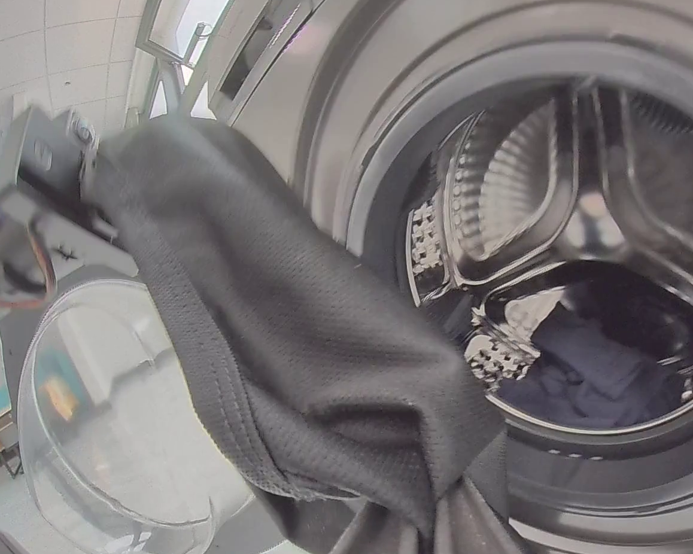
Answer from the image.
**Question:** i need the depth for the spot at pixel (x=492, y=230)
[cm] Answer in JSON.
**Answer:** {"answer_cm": 45.0}

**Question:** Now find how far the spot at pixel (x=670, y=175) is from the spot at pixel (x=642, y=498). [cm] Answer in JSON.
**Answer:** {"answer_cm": 35.0}

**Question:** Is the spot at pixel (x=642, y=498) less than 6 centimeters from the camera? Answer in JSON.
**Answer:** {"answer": false}

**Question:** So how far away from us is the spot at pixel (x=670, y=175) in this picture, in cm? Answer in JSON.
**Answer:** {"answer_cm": 22.9}

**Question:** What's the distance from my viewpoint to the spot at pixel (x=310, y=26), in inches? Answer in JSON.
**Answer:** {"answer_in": 7.6}

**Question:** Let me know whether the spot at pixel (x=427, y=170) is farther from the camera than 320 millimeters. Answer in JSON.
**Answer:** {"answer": false}

